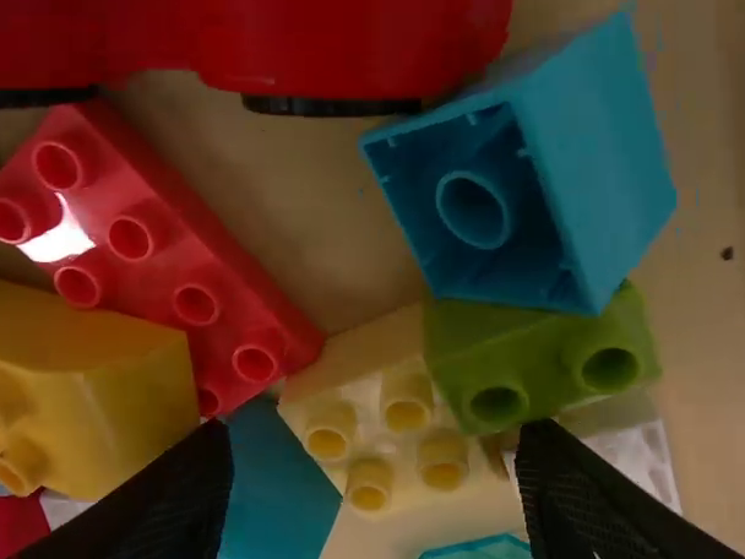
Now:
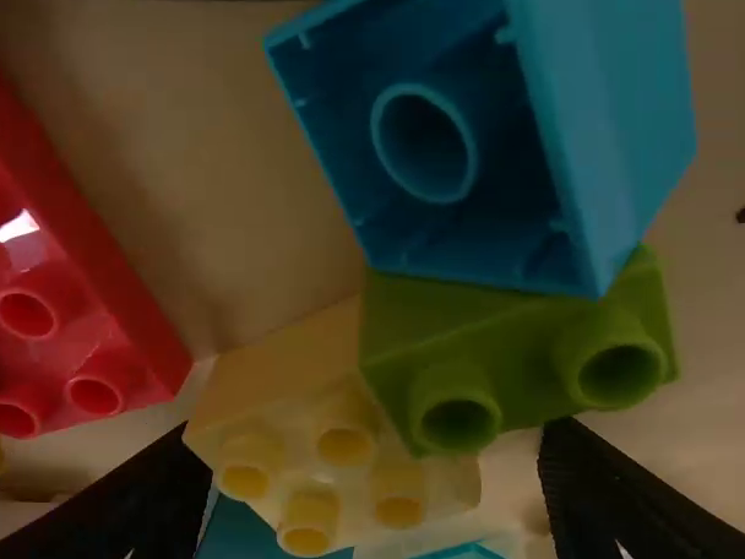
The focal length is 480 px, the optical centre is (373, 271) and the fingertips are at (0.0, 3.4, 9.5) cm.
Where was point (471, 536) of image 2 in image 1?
[501, 528]
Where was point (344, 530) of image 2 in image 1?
[398, 492]
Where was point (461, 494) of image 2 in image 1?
[494, 467]
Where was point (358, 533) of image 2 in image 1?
[409, 494]
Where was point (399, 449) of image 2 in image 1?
[451, 422]
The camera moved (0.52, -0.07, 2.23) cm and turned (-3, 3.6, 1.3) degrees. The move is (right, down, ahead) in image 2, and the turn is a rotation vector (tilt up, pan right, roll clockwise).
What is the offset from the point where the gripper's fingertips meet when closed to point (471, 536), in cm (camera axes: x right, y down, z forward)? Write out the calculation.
In image 1: (501, 528)
Lens distortion: small
Without the rotation = (501, 528) rotated by (3, -3.6, -1.3) degrees = (472, 491)
Disparity in y = 491 − 536 = -45 px
Pixels from centre = 491 − 271 = 220 px
Depth = (focal length × move down − pixels from centre × move ahead) / disparity = (480 × (-0.07) − 220 × 2.23) / (-45) = (-33.6 − 490.6) / (-45) = -524.2 / (-45) = 11.6 cm
Right of the camera = (x − centre x) × depth / focal length = (471 − 373) × 11.6 / 480 = 2.4 cm
Down from the camera = (y − centre y) × depth / focal length = (536 − 271) × 11.6 / 480 = 6.4 cm
Offset = (right, down, depth) − fingertips = (2.4, 6.4, 11.6) − (0.0, 3.4, 9.5) = (2.4, 3.0, 2.1) cm
If I closed now, would that point be between the fingertips? no
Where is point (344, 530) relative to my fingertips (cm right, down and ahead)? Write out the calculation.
In image 1: (398, 492)
Lens distortion: small
Without the rotation = (398, 492) rotated by (3, -3.6, -1.3) degrees = (372, 462)
Disparity in y = 462 − 530 = -68 px
Pixels from centre = 462 − 271 = 191 px
Depth = (focal length × move down − pixels from centre × move ahead) / disparity = (480 × (-0.07) − 191 × 2.23) / (-68) = (-33.6 − 425.93) / (-68) = -459.53 / (-68) = 6.8 cm
Right of the camera = (x − centre x) × depth / focal length = (344 − 373) × 6.8 / 480 = -0.4 cm
Down from the camera = (y − centre y) × depth / focal length = (530 − 271) × 6.8 / 480 = 3.7 cm
Offset = (right, down, depth) − fingertips = (-0.4, 3.7, 6.8) − (0.0, 3.4, 9.5) = (-0.4, 0.3, -2.7) cm
If I closed now, would that point be between the fingertips? maybe
